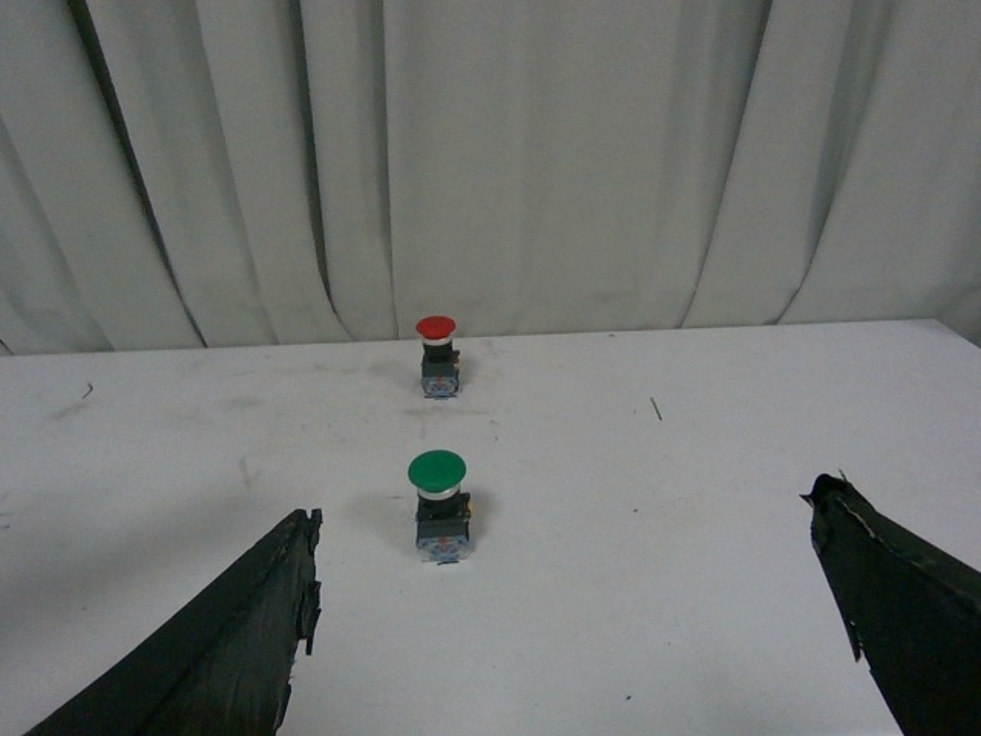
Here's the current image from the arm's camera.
I need to center on the green button. Shift left or right?
=> left
